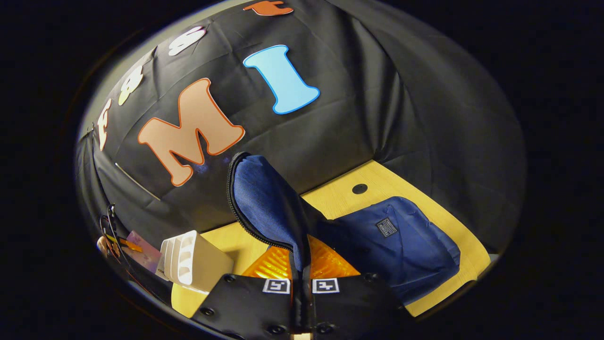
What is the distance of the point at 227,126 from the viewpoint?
1.262ft

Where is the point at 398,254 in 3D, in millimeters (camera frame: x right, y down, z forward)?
(178, 165, 198)

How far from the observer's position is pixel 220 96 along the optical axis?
33.5cm

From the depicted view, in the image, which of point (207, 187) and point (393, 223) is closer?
point (393, 223)

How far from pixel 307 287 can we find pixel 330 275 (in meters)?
0.017

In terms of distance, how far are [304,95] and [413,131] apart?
1.509 ft

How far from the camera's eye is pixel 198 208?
519 millimetres

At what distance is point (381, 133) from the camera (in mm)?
494

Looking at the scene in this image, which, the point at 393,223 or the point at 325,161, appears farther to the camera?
the point at 325,161

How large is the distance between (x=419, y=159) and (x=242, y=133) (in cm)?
69.1

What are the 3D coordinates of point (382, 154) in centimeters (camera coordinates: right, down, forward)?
(32.8, -9.3, 54.2)

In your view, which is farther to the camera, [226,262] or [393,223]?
[226,262]

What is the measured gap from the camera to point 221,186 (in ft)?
1.587

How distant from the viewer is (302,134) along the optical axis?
1.462 feet

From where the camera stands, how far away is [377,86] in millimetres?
394

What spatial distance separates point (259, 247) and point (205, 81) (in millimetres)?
626

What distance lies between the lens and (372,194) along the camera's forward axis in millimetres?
424
